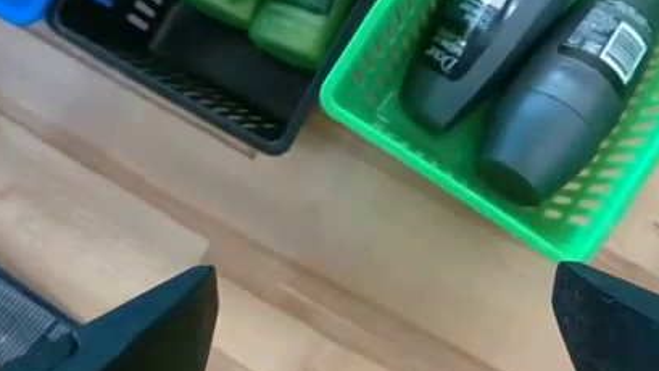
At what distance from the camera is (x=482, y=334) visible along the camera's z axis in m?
0.235

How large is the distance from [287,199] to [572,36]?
5.51 inches

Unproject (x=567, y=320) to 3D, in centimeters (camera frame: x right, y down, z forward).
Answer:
(4.7, 2.6, 9.9)

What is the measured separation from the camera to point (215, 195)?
25.5cm

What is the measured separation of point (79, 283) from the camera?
0.262 m

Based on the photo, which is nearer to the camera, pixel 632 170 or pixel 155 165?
pixel 632 170

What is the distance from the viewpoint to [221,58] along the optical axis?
0.834ft

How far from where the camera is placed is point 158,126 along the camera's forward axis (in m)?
0.261

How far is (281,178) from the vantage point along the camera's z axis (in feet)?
0.824

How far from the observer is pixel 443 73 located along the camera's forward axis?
21.4 cm

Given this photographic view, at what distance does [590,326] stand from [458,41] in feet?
0.477

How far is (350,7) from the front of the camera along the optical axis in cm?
22.6

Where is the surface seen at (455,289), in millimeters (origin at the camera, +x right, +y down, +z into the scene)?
(58, 48, 238)

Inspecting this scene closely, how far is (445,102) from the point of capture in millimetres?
216

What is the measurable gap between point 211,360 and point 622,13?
0.235m

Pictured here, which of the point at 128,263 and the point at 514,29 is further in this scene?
the point at 128,263

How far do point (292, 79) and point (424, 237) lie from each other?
9.6 centimetres

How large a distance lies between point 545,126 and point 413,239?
0.078 metres

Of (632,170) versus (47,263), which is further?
(47,263)

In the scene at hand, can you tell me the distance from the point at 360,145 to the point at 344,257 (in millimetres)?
53

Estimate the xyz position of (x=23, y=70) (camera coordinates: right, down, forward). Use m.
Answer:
(-0.155, -0.058, 0.272)
